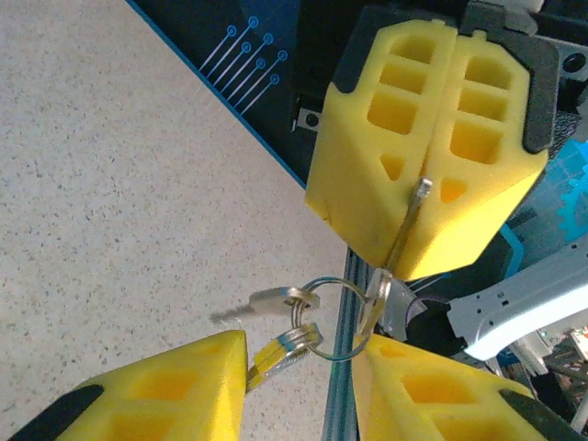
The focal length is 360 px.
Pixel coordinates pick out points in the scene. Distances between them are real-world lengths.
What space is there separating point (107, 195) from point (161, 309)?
0.126 metres

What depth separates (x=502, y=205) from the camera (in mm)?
76

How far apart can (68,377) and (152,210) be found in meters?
0.182

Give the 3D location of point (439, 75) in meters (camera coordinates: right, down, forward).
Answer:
(0.035, -0.034, 0.085)

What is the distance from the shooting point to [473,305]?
419mm

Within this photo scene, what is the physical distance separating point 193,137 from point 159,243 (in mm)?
213

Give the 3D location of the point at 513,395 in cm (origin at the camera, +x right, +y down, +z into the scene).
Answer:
(3.8, 3.0, 6.1)

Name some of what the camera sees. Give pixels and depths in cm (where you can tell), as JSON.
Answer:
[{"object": "key", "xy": [410, 220], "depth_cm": 6.8}, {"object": "wire ring", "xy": [335, 316]}, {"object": "speckled table", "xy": [111, 202], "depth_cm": 34.9}]

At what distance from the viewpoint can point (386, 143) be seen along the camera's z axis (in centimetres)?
7.5

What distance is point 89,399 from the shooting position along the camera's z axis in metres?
0.060

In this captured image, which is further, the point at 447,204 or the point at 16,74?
the point at 16,74

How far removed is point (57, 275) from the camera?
0.896 ft

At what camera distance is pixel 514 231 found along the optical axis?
0.711 metres

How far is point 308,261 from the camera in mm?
560

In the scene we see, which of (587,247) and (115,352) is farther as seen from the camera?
(587,247)

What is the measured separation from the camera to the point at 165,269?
35.2 centimetres

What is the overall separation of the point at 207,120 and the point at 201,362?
21.67 inches

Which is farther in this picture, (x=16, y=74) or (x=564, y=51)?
(x=16, y=74)
